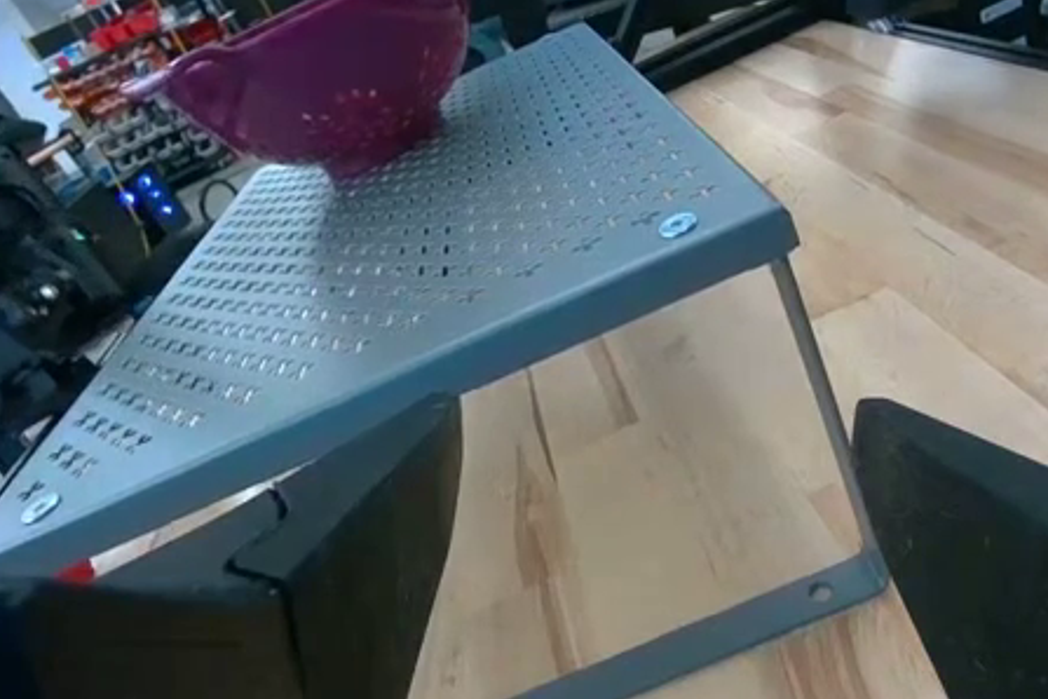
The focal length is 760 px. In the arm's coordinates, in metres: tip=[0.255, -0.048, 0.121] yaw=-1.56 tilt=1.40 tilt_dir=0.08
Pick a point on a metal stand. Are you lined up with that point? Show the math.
Metal stand: at (847, 582)
Where the gripper would land if it went straight down: below the picture
Error right in the picture ≈ 0.018 m
Error up in the picture ≈ 0.080 m
Picture right, in the arm's axes = (cos(yaw), sin(yaw)) = (cos(-1.56), sin(-1.56)) = (0.011, -1.000)
Picture up, in the arm's axes = (-sin(yaw), cos(yaw)) = (1.000, 0.011)
Move = error right × picture right + error up × picture up = 0.018 × (0.011, -1.000) + 0.080 × (1.000, 0.011) = (0.080, -0.017) m
Target = tip + move = (0.255, -0.048) + (0.080, -0.017) = (0.335, -0.065) m
Distance to move = √(0.080² + (-0.017)²) = 0.082 m
Lined up (within 0.02 m)? 0.082 ≥ 0.02, so no
